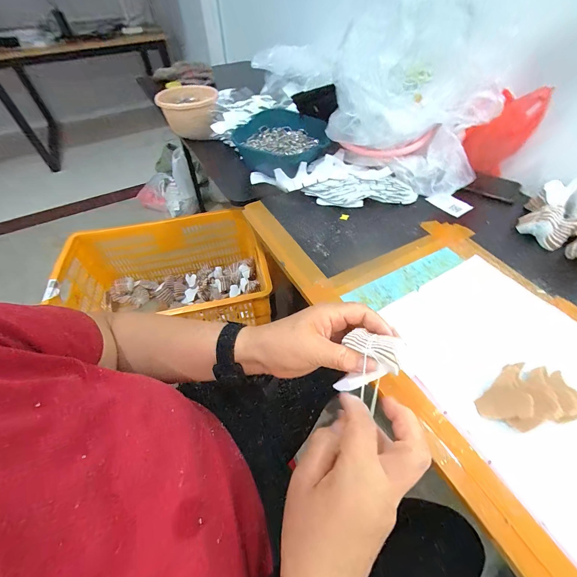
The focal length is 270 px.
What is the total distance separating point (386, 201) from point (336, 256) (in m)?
0.21

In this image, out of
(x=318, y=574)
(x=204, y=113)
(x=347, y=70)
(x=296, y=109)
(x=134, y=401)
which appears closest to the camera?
(x=318, y=574)

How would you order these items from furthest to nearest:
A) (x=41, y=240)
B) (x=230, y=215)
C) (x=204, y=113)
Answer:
(x=41, y=240), (x=230, y=215), (x=204, y=113)

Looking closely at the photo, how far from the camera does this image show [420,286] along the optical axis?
45.9cm

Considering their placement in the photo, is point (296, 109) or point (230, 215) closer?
point (296, 109)

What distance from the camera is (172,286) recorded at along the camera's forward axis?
1025 mm

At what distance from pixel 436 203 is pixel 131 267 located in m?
0.95

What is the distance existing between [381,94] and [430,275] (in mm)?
321

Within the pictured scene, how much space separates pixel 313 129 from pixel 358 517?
774 mm

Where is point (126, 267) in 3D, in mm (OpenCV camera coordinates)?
(-571, -75, 935)

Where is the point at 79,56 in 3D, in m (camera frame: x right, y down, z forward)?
(-1.258, -1.395, 1.606)

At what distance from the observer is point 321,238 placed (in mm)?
534

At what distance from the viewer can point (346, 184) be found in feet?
1.98

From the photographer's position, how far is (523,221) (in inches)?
20.78

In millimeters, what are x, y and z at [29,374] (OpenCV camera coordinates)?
(-176, 59, 179)

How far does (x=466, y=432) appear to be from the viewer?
314mm

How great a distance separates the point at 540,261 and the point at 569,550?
44.9 cm

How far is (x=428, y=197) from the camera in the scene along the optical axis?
0.62 metres

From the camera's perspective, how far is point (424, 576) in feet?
1.35

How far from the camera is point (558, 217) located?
1.634ft

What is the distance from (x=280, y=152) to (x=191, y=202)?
1105 millimetres

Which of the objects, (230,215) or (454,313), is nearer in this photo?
(454,313)

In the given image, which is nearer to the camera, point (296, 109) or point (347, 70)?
point (347, 70)
